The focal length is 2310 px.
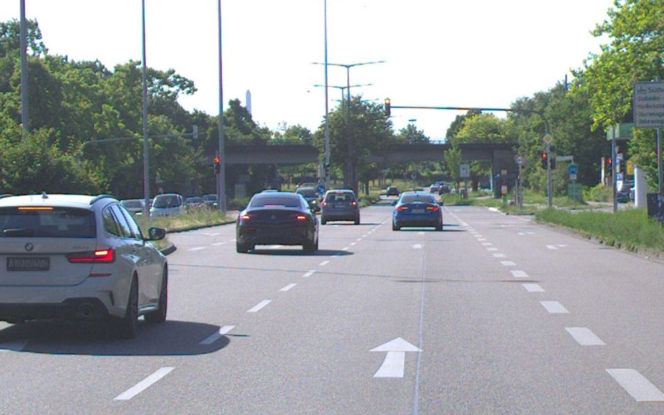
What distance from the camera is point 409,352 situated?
71.1ft

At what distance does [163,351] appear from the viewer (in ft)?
71.8

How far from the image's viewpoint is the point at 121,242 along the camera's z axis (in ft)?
73.2

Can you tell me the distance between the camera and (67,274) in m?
22.0

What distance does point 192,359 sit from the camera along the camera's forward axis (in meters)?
21.0

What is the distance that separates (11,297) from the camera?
2197 centimetres

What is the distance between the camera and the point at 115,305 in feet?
72.4

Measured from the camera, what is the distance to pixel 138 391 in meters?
17.8

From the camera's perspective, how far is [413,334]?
24.3 meters
